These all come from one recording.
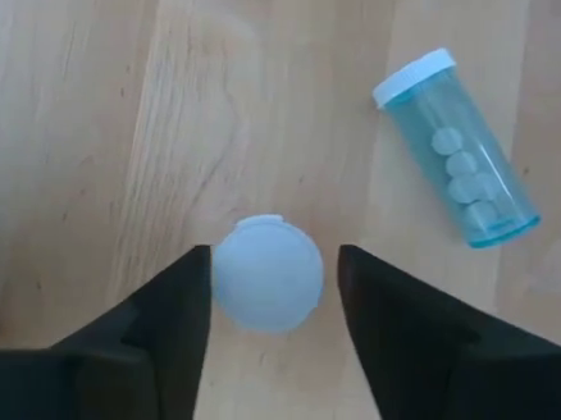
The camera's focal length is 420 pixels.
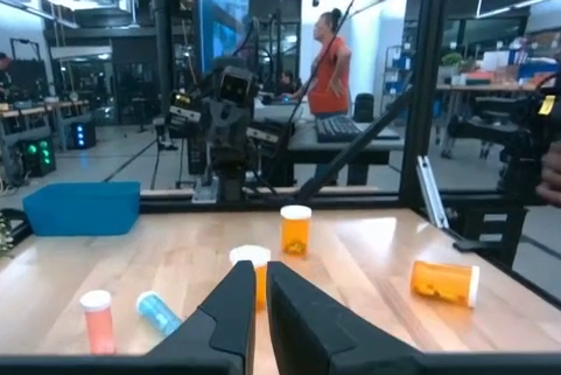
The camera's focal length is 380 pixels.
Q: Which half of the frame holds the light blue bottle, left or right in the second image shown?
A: left
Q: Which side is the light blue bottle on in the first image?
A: right
